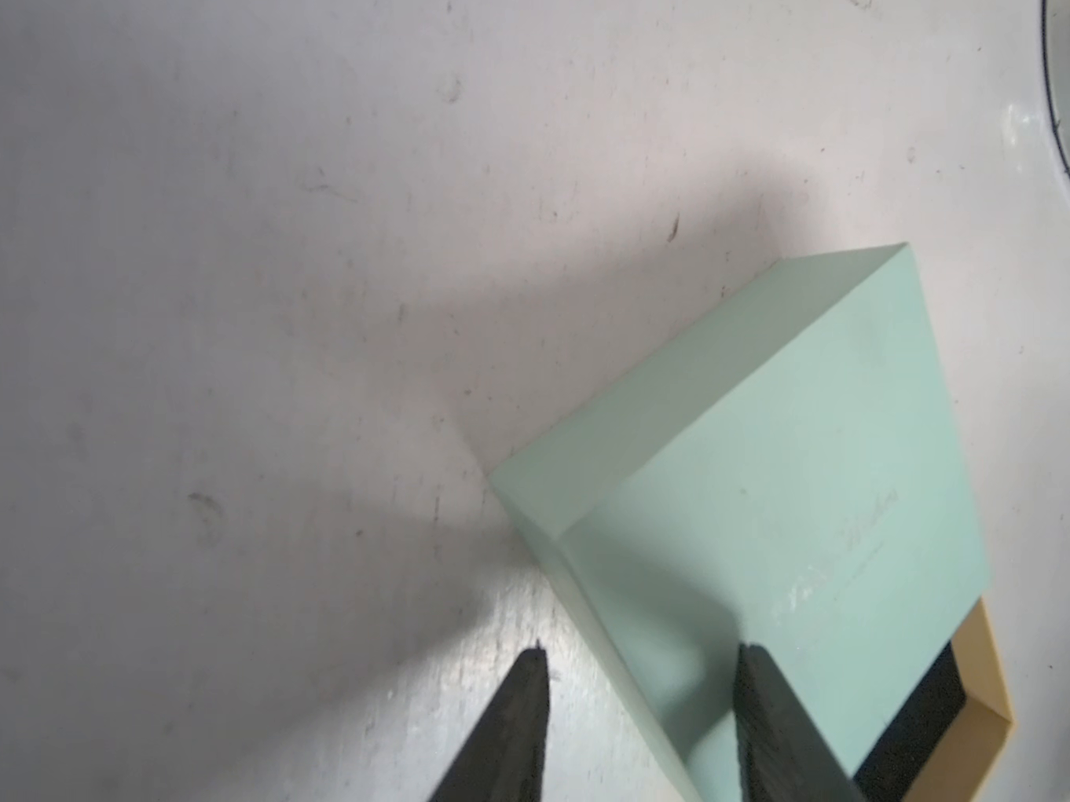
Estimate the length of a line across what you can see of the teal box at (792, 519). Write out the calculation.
Actual size ≈ 9.4 cm
Edge pixels: (681, 334), (903, 703)
Apparent size = √((903 - 681)² + (703 - 334)²) = 431 px
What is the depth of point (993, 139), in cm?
19.5
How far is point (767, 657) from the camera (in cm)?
8.5
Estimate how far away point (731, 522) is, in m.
0.090
